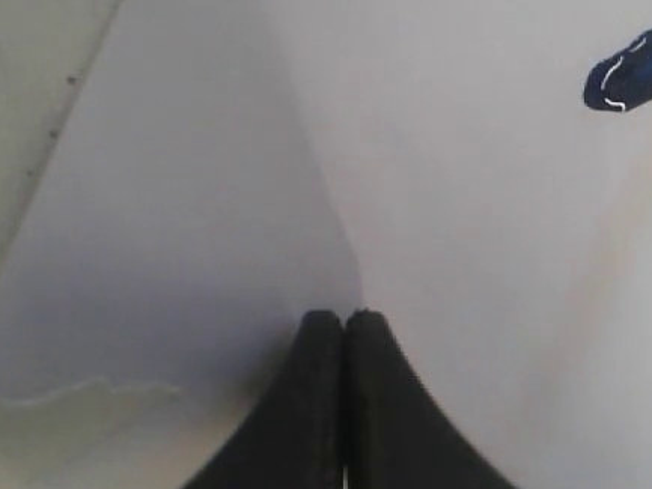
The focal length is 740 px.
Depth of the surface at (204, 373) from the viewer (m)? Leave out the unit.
0.12
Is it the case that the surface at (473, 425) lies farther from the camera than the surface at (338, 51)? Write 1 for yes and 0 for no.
1
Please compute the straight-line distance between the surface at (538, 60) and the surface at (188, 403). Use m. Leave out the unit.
0.09
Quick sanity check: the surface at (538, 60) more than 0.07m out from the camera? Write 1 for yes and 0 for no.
1
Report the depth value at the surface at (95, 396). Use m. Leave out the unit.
0.11
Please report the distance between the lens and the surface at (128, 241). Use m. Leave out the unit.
0.11
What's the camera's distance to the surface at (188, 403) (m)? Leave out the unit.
0.12
